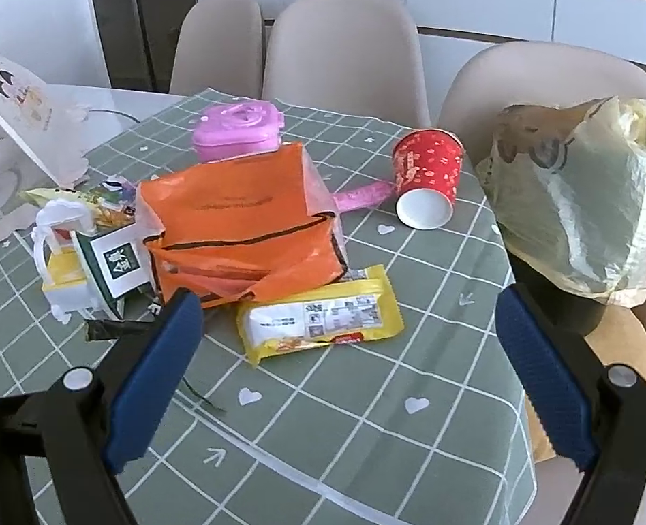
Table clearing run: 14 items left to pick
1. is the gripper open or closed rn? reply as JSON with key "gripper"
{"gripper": "open"}
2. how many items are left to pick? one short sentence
There are 14 items left to pick.
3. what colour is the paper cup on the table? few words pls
red with a white bottom
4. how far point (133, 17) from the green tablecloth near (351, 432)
roughly 195.2 centimeters
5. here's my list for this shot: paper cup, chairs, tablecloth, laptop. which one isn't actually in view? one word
Laptop
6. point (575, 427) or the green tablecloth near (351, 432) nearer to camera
point (575, 427)
